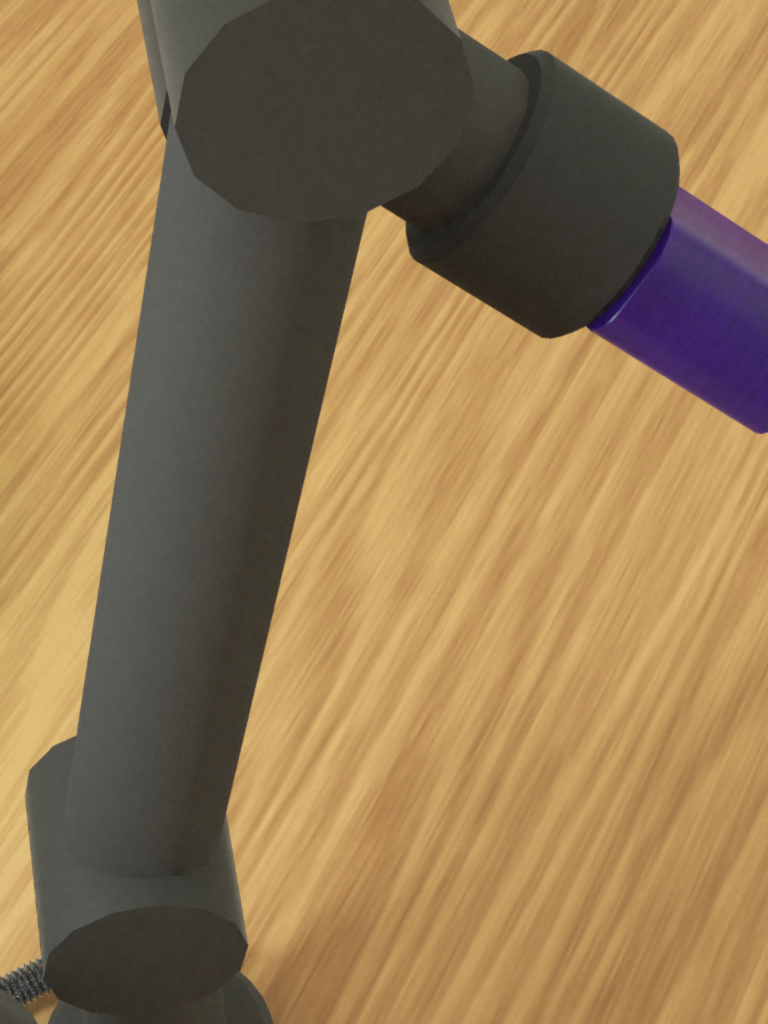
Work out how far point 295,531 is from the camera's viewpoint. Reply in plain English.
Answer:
Measured from the camera, point 295,531 is 1158 mm away.
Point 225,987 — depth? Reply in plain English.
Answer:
In camera coordinates, point 225,987 has a depth of 957 mm.
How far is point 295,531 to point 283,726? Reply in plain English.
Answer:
Point 295,531 and point 283,726 are 115 mm apart.
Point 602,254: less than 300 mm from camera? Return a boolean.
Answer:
False
